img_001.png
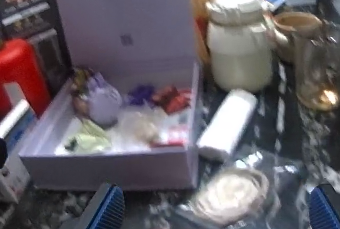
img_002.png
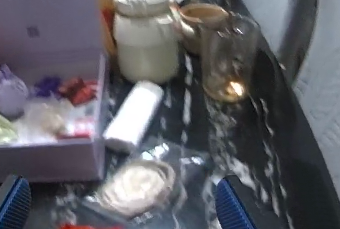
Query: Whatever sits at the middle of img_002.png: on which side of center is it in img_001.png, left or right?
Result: Right
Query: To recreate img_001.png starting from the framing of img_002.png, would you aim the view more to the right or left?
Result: Left
